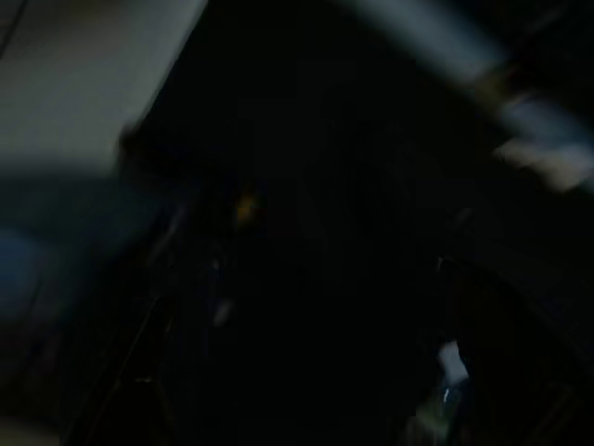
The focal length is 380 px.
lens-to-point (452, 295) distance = 10 cm
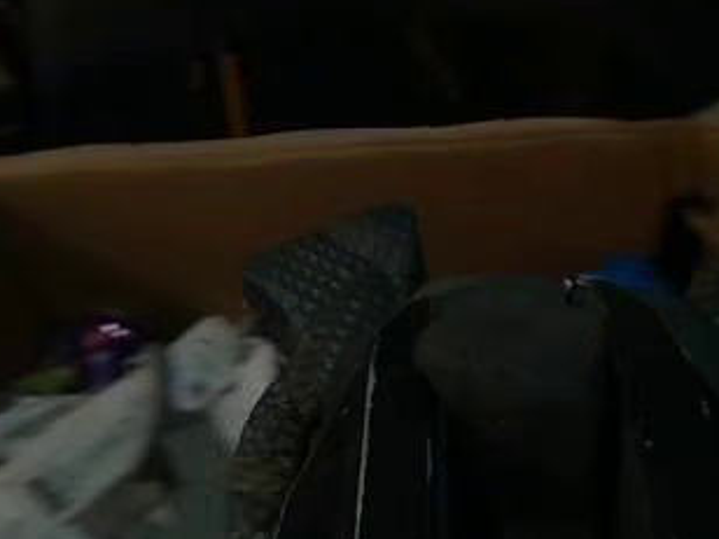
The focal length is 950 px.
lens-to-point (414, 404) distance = 8 cm
